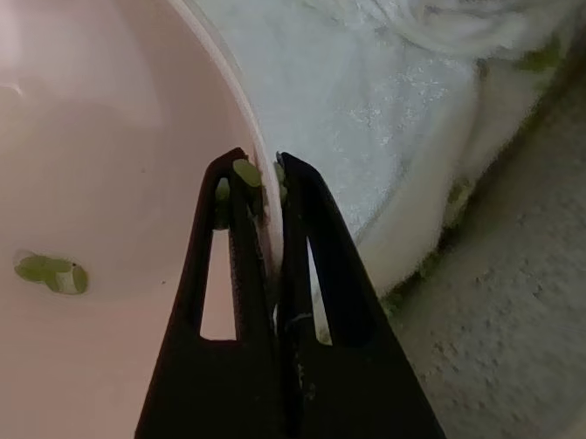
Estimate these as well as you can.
The spot at <367, 176> — depth? I need it in m. Leave out the unit.

0.384

depth of the spot at <508, 433>
I need it in m. Leave out the unit.

0.238

What's the range from the camera to the spot at <407, 55>? I need it in m. Leave out the unit.

0.353

What's the distance from my viewpoint to the spot at <547, 336>? I need it in m. Leave out the unit.

0.250

what depth is the spot at <436, 222> at
I need it in m. Leave out the unit.

0.382

Compute the depth of the spot at <512, 94> in camera coordinates. I need it in m. Leave out the unit.

0.359

Please compute the straight-line distance between the spot at <547, 336> and the spot at <442, 106>. I need it in m. Leave out the unit.

0.163

What distance separates the spot at <442, 106> from the camera? I need it in m. Leave out the unit.

0.363

